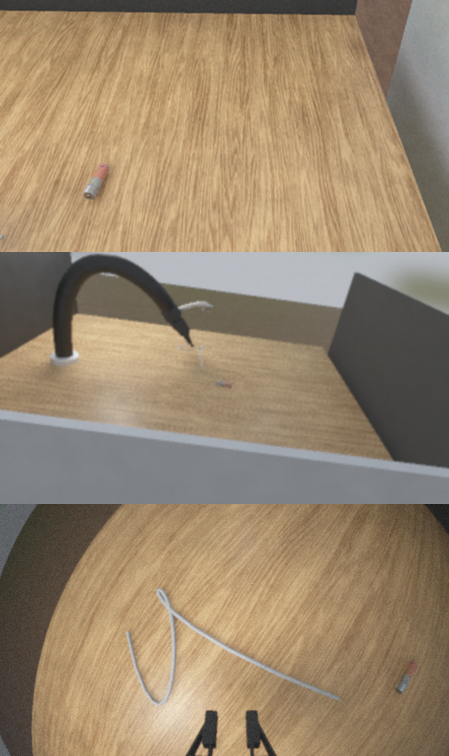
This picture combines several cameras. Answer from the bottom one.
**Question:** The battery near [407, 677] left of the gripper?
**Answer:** Nope.

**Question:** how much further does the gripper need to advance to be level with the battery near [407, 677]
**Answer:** 3.3 cm.

